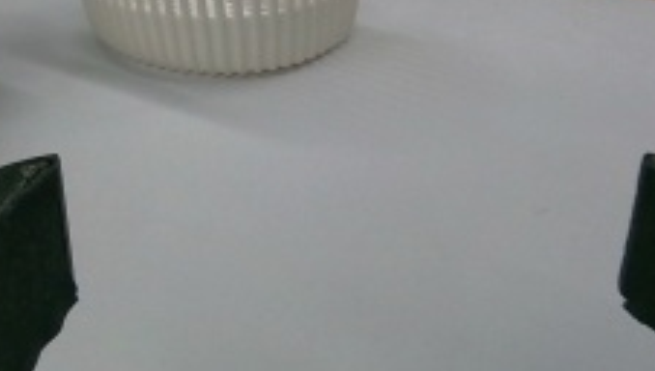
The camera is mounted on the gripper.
* **depth to point [563, 166]:** 23.6 centimeters
* **range to point [102, 172]:** 23.2 centimeters
* **depth reading for point [453, 326]:** 17.8 centimeters
* **distance from camera to point [7, 131]:** 25.5 centimeters
* **measured depth of point [607, 230]:** 20.9 centimeters
